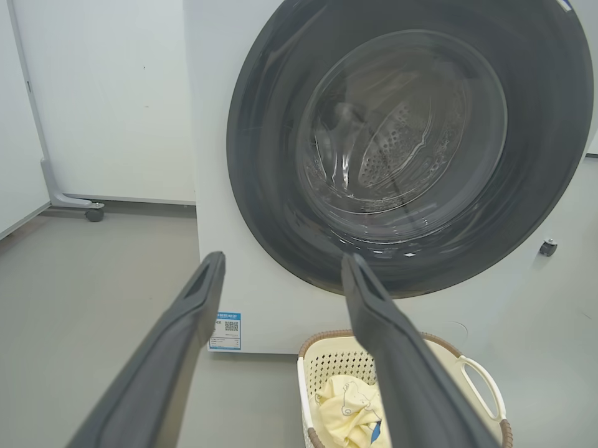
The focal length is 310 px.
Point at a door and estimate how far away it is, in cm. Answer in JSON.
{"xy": [270, 112], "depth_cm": 38.9}
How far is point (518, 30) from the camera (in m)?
0.338
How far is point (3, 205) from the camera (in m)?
0.898
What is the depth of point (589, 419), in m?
0.552
